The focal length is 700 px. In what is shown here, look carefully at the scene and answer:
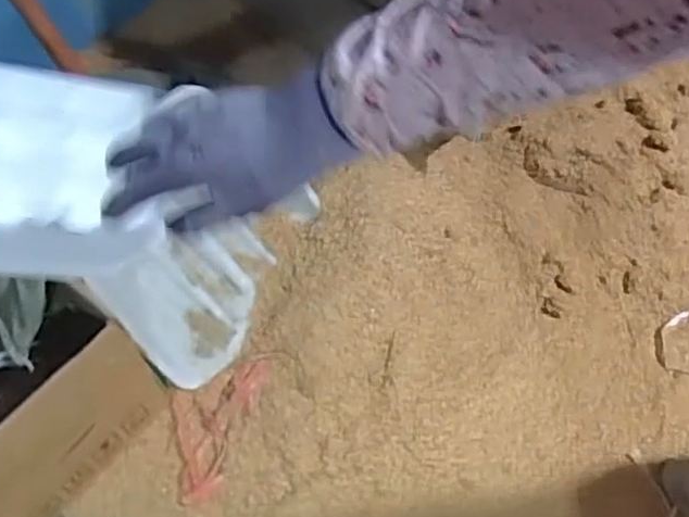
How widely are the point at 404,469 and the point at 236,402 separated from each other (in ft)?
1.04

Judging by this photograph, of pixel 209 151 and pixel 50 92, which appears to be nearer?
pixel 209 151

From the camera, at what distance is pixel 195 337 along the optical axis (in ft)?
4.30

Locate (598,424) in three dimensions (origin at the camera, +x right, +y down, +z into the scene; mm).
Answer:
(438, 283, 1177)

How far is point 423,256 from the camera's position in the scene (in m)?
1.36

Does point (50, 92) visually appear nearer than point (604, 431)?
Yes

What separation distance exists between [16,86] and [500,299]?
0.95 metres

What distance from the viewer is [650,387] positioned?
1.21 m

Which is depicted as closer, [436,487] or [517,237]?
[436,487]

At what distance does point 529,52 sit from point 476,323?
3.467 ft

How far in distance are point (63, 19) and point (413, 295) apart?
3.485ft

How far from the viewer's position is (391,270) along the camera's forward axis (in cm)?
133.7

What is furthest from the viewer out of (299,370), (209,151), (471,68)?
(299,370)

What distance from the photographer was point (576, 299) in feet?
4.22

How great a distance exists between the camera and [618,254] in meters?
1.31

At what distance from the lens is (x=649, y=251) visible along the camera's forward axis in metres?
1.31

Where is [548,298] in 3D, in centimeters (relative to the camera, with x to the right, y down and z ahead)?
(39.0, 7.5, 129.7)

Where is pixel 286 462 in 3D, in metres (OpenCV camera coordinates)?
(-0.088, 0.332, 1.206)

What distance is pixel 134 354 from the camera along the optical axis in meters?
1.10

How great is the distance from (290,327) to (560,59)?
3.259ft

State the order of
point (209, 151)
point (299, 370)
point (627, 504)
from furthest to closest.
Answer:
1. point (299, 370)
2. point (627, 504)
3. point (209, 151)

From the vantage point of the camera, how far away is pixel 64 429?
105.7 cm

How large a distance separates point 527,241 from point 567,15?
1.14 meters
